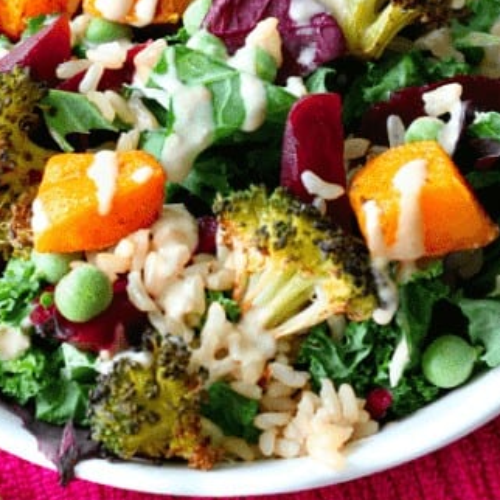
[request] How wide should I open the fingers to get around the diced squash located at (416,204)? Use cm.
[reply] 2.8cm
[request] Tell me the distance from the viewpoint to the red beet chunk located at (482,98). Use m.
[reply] 0.443m
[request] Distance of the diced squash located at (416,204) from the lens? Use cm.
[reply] 40.7cm
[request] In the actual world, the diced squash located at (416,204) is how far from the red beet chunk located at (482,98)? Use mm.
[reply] 45mm
